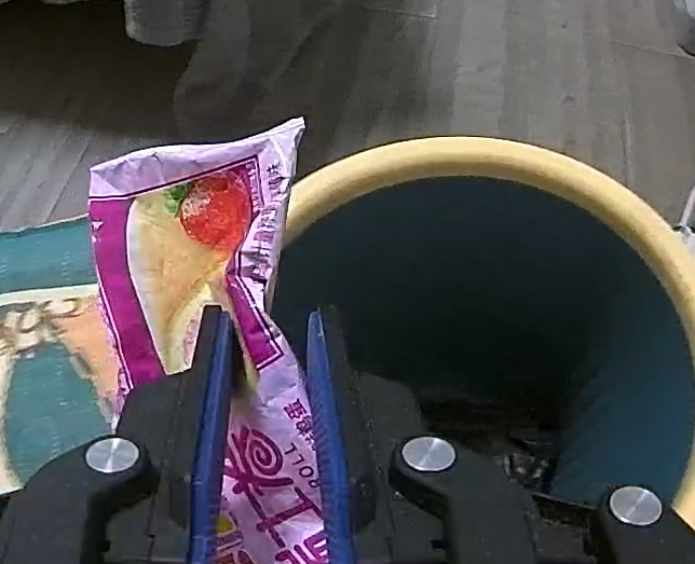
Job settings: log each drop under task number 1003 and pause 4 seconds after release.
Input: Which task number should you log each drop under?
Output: I should log each drop under task number 1003.
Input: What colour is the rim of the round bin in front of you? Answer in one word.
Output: Yellow
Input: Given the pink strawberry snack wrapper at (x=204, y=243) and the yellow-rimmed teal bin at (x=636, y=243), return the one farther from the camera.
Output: yellow-rimmed teal bin
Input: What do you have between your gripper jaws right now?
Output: I have a snack wrapper with a red strawberry printed on it between my jaws.
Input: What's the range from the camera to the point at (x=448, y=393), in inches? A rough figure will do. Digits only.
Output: 20
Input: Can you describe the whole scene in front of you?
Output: My gripper is at a printed snack wrapper, next to a round, open bin with a dark interior. The floor behind them is grey with a wood-like look, and a patterned teal surface shows on the left.
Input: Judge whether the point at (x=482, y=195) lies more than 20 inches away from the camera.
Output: No.
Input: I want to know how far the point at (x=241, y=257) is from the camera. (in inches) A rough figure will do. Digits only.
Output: 5
